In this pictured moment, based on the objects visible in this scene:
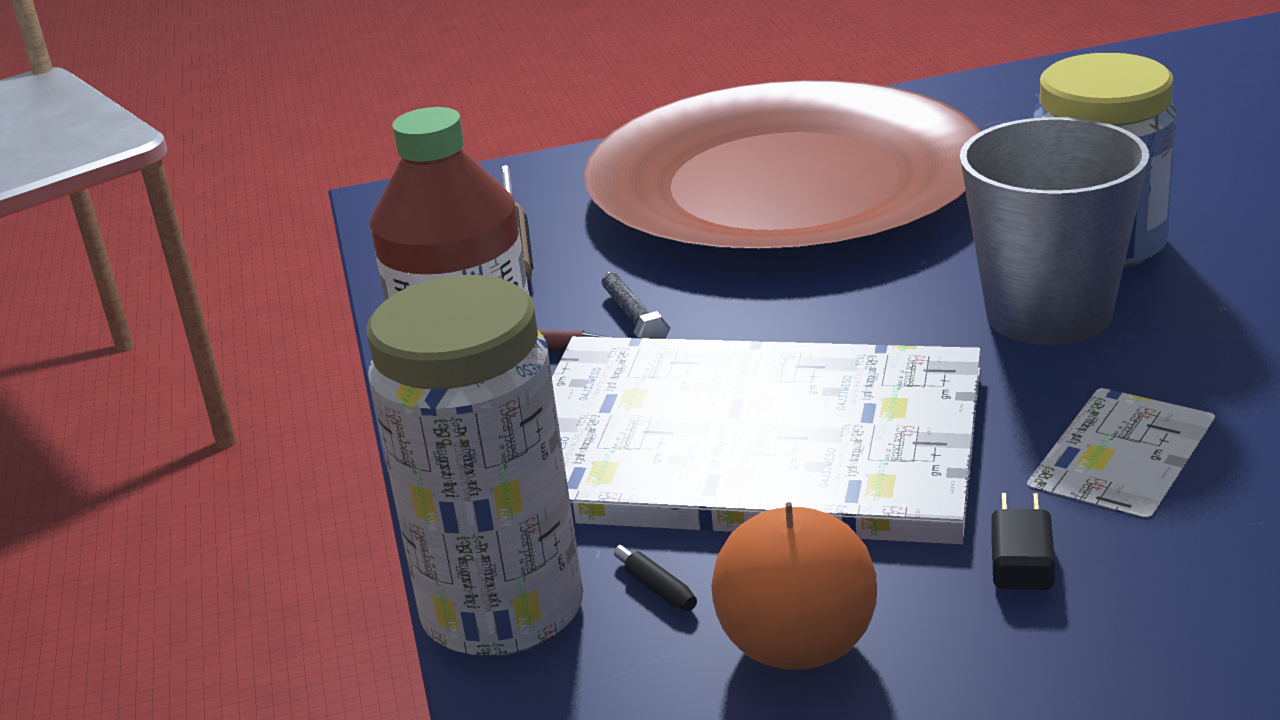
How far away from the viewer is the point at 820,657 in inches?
23.80

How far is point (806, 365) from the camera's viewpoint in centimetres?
79.1

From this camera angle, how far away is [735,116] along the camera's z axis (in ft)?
3.481

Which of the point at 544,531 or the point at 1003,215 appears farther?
the point at 1003,215

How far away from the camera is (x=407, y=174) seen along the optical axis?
74.1cm

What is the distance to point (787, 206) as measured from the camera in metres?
0.958

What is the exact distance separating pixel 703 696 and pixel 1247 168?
1.696 feet

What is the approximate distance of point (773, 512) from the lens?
621 millimetres

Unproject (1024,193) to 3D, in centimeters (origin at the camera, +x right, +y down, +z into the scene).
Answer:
(17.4, -7.5, 75.7)

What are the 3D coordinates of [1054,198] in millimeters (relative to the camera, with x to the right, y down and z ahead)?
(187, -73, 754)

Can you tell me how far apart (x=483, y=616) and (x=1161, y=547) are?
270 millimetres

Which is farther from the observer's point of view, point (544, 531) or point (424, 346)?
point (544, 531)

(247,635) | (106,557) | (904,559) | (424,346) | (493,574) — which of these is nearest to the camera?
(424,346)

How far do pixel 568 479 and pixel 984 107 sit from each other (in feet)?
1.532

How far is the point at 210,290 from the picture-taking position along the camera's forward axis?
276.2 centimetres

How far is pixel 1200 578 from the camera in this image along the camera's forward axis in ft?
2.129

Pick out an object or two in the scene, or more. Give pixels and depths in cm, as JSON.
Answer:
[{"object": "plug", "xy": [656, 579], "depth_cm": 66.7}, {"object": "bolt", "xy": [635, 309], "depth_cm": 85.5}]

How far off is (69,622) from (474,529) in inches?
61.89
